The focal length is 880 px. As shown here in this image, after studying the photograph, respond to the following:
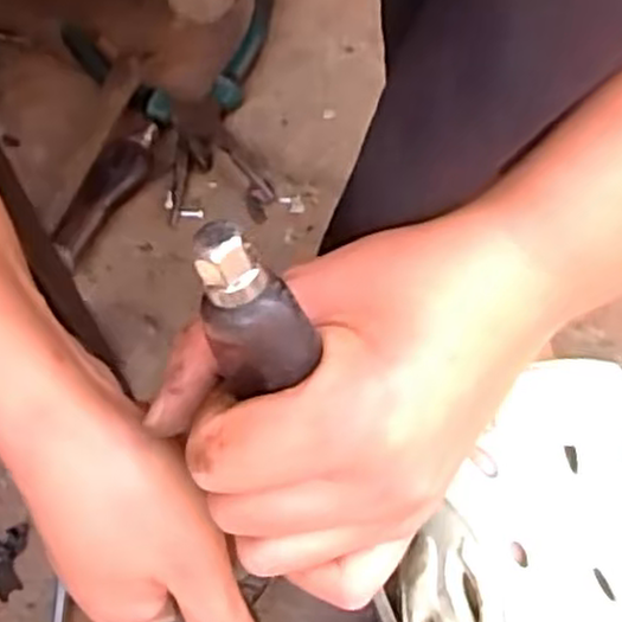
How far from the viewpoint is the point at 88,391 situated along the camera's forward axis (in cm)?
26.0

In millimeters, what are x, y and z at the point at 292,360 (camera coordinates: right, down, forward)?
(-5, 12, 220)

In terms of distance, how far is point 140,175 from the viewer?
20.85 inches

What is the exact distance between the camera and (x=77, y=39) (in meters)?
0.60

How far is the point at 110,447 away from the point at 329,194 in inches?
12.42

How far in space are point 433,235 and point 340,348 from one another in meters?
0.05

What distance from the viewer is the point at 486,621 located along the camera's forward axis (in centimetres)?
30.8

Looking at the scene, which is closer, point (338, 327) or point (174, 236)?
point (338, 327)

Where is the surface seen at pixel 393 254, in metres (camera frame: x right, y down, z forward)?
(0.023, -0.016, 0.251)

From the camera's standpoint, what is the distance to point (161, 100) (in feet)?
1.82

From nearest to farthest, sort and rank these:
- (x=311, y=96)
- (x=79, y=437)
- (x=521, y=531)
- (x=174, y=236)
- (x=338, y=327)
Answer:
(x=338, y=327), (x=79, y=437), (x=521, y=531), (x=174, y=236), (x=311, y=96)

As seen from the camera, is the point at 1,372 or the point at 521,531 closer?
the point at 1,372

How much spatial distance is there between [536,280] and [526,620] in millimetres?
126

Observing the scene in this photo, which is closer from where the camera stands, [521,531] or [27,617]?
[521,531]

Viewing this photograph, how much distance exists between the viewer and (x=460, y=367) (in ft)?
0.77

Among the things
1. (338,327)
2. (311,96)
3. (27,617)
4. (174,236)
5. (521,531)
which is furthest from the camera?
(311,96)

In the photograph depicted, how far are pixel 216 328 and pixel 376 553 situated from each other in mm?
87

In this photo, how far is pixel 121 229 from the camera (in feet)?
1.72

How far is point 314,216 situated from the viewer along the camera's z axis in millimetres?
541

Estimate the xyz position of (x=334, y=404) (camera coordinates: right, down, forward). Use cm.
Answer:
(0.6, 2.3, 21.6)

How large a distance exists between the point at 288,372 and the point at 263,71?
0.41m

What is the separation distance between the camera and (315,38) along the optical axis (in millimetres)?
621

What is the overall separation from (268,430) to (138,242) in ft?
1.06
